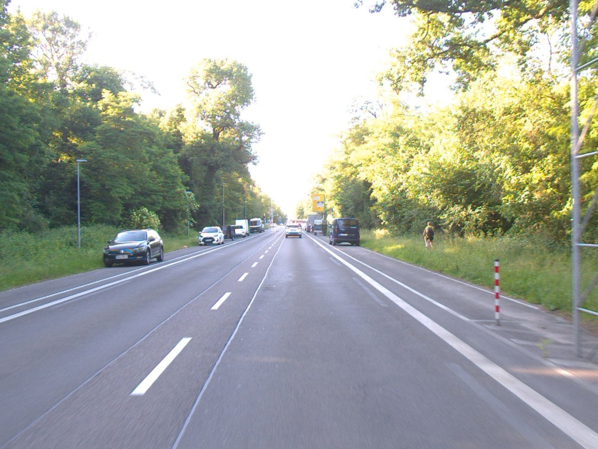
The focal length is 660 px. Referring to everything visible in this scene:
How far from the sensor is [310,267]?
933 inches

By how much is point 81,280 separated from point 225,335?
1327 centimetres

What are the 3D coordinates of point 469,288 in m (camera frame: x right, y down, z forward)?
(4.18, 1.50, 16.15)

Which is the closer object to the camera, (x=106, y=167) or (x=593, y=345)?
(x=593, y=345)

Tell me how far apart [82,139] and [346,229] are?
22935 mm

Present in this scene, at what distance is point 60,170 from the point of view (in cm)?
5451

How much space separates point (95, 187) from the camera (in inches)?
1971

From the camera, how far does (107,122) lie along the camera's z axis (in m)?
51.7

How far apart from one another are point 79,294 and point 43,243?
69.1 feet

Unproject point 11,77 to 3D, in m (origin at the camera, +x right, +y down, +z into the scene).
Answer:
(-15.98, -7.76, 36.90)

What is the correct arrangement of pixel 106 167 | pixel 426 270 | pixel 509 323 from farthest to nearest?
1. pixel 106 167
2. pixel 426 270
3. pixel 509 323

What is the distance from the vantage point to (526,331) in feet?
32.4

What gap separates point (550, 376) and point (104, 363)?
485cm

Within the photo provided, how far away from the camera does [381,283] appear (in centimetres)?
1742

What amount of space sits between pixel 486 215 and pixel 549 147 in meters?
11.7

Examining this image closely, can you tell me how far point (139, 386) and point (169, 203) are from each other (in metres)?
58.9

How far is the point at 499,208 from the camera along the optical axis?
3516cm

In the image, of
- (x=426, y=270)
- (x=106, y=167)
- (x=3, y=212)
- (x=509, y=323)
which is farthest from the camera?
(x=106, y=167)

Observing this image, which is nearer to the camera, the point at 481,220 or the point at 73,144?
the point at 481,220

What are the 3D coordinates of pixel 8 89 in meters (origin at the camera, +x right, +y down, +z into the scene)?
(-17.82, -7.92, 40.76)

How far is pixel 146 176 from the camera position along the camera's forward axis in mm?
54542

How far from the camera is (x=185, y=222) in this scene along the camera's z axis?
80.0 m

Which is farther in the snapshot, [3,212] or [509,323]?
[3,212]
